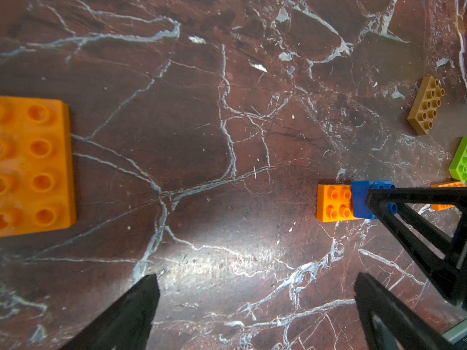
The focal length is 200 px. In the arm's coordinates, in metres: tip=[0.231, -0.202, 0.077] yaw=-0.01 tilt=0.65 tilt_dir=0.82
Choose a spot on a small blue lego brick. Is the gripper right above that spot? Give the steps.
Small blue lego brick: at (361, 187)
Where the gripper would land: (216, 238)
Gap right in the picture ≈ 0.129 m
Gap up in the picture ≈ 0.032 m
Picture right, in the arm's axes = (cos(yaw), sin(yaw)) = (cos(-0.01), sin(-0.01)) = (1.000, -0.010)
Picture up, in the arm's axes = (-sin(yaw), cos(yaw)) = (0.010, 1.000)
Move = gap right × picture right + gap up × picture up = 0.129 × (1.000, -0.010) + 0.032 × (0.010, 1.000) = (0.129, 0.031) m
Goal = tip + move = (0.231, -0.202) + (0.129, 0.031) = (0.360, -0.171) m
Distance to move = √(0.129² + 0.031²) = 0.133 m
Lined up (within 0.02 m)? 0.133 ≥ 0.02, so no
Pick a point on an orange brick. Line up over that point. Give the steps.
Orange brick: at (22, 127)
Where the gripper would land: (216, 238)
Gap right in the picture ≈ -0.100 m
Gap up in the picture ≈ 0.069 m
Picture right, in the arm's axes = (cos(yaw), sin(yaw)) = (cos(-0.01), sin(-0.01)) = (1.000, -0.010)
Picture up, in the arm's axes = (-sin(yaw), cos(yaw)) = (0.010, 1.000)
Move = gap right × picture right + gap up × picture up = -0.100 × (1.000, -0.010) + 0.069 × (0.010, 1.000) = (-0.099, 0.070) m
Goal = tip + move = (0.231, -0.202) + (-0.099, 0.070) = (0.132, -0.132) m
Distance to move = √((-0.099)² + 0.070²) = 0.121 m
Already lined up (within 0.02 m)? 0.121 ≥ 0.02, so no
